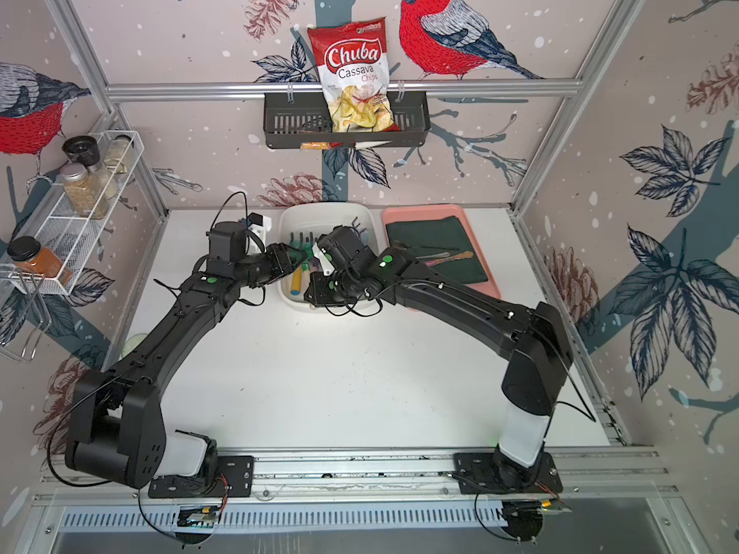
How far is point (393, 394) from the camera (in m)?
0.855
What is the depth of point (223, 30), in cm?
87.2
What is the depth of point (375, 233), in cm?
106.0
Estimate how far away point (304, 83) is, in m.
0.973
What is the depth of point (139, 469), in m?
0.423
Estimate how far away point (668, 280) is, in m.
0.741
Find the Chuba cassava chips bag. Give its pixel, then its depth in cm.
(352, 58), 82.9 cm
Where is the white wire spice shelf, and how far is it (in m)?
(49, 254), 0.640 m
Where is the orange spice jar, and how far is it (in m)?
(28, 255), 0.599 m
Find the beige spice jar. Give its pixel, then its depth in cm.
(83, 189), 72.5 cm
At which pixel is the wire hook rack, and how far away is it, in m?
(8, 310), 0.680 m
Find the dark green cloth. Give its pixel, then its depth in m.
(437, 233), 1.158 m
